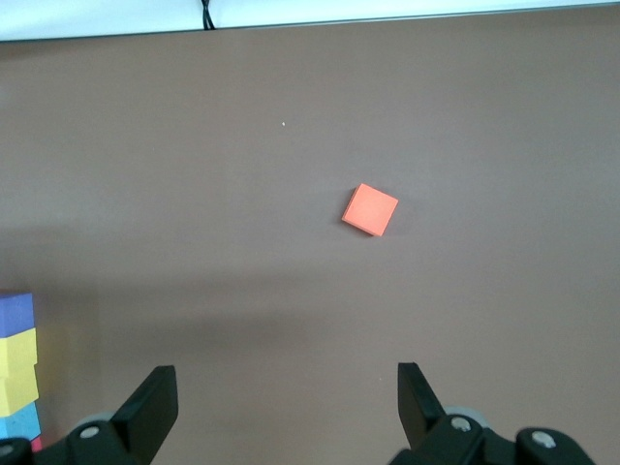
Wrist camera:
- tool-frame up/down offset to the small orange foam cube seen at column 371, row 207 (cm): 5.2 up
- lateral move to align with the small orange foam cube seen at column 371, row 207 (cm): 10.3 to the right
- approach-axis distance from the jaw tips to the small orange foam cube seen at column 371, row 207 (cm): 40.6
